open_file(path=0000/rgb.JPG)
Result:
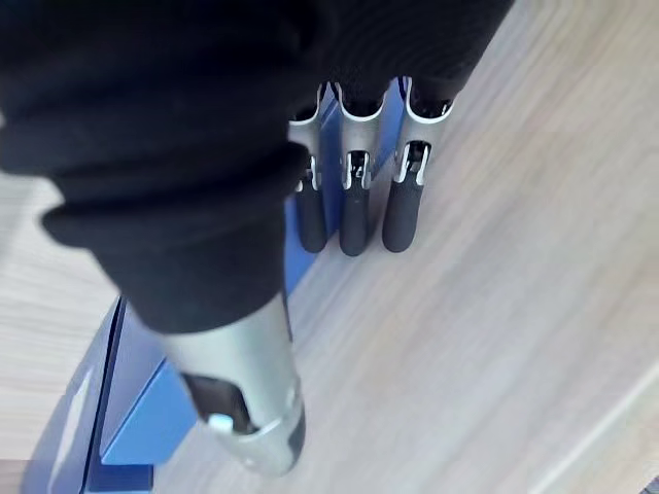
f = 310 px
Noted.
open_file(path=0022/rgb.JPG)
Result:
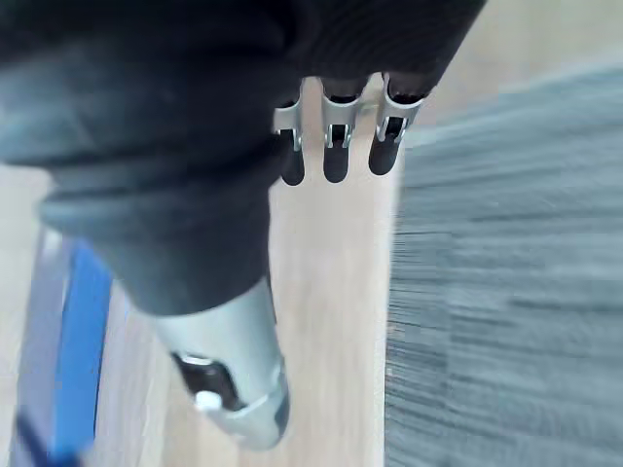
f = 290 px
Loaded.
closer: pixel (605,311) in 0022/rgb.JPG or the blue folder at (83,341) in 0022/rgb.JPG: The blue folder at (83,341) in 0022/rgb.JPG.
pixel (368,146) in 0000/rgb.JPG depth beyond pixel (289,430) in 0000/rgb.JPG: 0.042 meters.
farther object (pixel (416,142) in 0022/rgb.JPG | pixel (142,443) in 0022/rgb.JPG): Pixel (416,142) in 0022/rgb.JPG.
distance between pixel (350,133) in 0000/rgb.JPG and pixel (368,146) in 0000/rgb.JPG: 0.012 meters.
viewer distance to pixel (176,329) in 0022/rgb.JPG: 0.064 meters.
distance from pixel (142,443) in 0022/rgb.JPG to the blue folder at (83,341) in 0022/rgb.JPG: 0.141 meters.
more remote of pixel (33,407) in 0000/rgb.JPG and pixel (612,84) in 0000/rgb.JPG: Pixel (33,407) in 0000/rgb.JPG.
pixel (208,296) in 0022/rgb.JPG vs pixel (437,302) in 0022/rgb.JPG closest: Pixel (208,296) in 0022/rgb.JPG.
